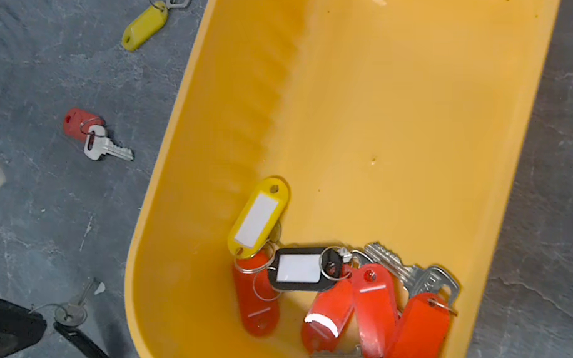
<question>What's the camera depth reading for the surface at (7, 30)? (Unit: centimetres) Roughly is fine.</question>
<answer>about 49 cm</answer>
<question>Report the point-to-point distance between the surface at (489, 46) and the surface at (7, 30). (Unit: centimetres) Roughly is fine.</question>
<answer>about 47 cm</answer>
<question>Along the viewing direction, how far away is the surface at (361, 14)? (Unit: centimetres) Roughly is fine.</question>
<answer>about 26 cm</answer>
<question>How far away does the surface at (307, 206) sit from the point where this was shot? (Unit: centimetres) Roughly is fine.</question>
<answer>about 24 cm</answer>
